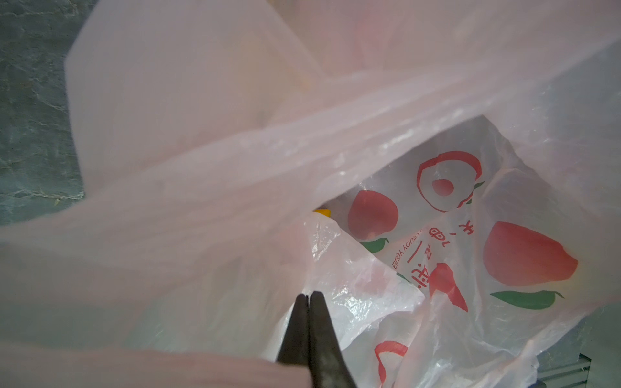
[INFO] farther from camera (the surface at (x=482, y=228) vs the surface at (x=554, y=327)): The surface at (x=482, y=228).
[INFO] the surface at (x=469, y=320) depth: 16 cm.
[INFO] viewer distance to the surface at (x=61, y=66): 14 cm.
[INFO] depth at the surface at (x=537, y=269): 16 cm.
